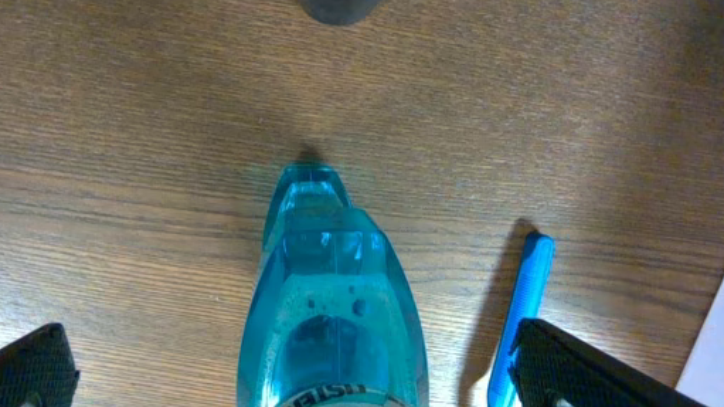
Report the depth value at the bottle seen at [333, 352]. 8.0 cm.
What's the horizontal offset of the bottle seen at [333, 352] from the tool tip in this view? Right: 0.7 cm.
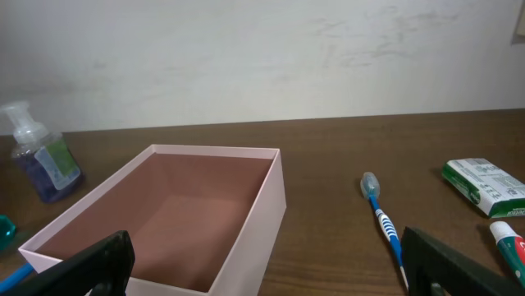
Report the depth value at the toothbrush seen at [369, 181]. 35.8 cm.
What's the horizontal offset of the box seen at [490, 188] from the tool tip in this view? Right: 26.6 cm.
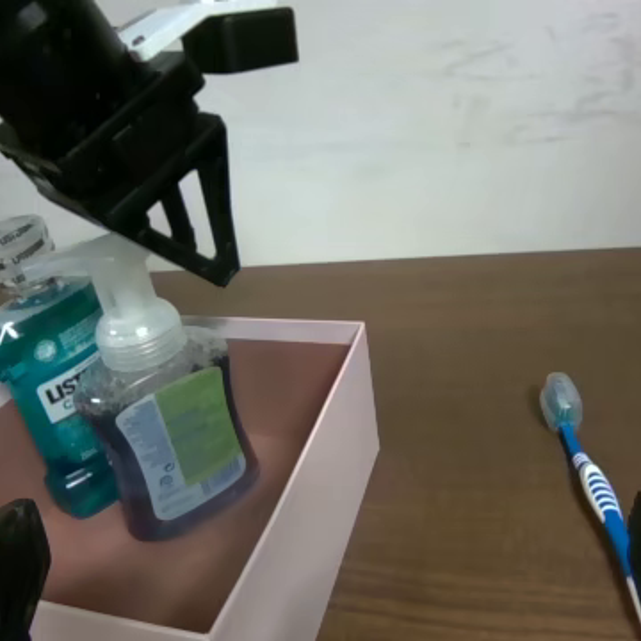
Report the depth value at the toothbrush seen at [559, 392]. 35.8 cm.
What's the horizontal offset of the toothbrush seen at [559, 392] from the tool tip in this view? Right: 14.6 cm.
